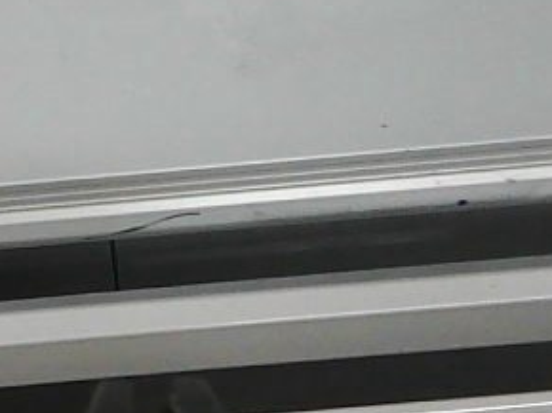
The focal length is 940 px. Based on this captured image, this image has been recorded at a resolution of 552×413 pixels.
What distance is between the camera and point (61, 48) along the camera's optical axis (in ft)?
0.696

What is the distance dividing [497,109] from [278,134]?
54mm

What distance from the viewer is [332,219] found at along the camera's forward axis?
25.1cm

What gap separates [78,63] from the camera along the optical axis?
0.215 m

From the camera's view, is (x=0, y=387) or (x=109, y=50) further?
(x=0, y=387)

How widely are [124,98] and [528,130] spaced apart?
10.2 centimetres

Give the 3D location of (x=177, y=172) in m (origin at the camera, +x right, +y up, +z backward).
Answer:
(-0.025, 0.009, -0.237)

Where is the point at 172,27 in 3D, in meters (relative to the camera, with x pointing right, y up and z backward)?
(-0.024, 0.041, -0.213)

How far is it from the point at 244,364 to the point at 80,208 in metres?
0.071

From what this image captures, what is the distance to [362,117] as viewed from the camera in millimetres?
236

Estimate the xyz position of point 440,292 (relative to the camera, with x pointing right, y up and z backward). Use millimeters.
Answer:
(45, -24, -272)

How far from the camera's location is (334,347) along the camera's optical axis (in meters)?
0.275

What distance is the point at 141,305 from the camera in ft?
0.851

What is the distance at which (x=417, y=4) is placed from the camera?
0.220 m

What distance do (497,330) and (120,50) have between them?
0.460 feet

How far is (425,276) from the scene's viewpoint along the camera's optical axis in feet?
0.881

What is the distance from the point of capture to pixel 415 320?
27.4cm

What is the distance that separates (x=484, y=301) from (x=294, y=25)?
0.104 m

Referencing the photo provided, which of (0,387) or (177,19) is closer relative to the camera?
(177,19)

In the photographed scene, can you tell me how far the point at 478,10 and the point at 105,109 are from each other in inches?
3.53
